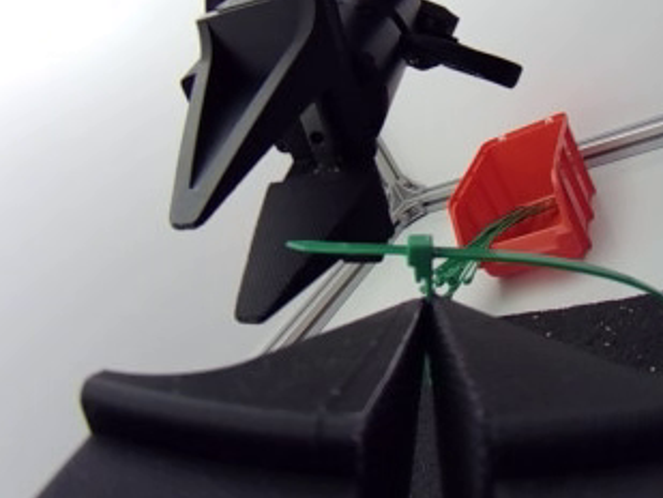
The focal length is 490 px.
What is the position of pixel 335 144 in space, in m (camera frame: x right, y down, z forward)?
(0.001, -0.040, 0.184)

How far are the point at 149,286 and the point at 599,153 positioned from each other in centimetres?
72.6

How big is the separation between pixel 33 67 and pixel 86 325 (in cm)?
36.2

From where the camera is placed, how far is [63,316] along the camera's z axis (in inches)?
22.80

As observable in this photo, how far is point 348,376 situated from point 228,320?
71.5 cm

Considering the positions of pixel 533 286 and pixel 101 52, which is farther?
pixel 101 52

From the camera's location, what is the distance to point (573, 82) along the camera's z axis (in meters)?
0.674

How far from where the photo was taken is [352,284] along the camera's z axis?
86.5cm

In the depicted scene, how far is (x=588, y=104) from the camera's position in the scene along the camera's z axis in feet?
2.230

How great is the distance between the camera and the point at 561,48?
653 millimetres

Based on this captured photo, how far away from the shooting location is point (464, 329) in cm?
8.1

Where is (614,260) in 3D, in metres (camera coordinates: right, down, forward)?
(0.319, 0.022, 0.488)

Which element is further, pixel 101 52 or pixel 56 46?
pixel 101 52

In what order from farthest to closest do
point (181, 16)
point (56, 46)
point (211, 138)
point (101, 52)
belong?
point (181, 16), point (101, 52), point (56, 46), point (211, 138)

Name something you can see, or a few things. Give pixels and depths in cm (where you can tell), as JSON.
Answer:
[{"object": "tie", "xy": [445, 265]}, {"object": "red box", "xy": [526, 196], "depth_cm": 70.4}]

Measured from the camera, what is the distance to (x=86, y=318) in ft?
1.973

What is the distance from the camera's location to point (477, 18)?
2.313ft

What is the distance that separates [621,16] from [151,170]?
0.746m
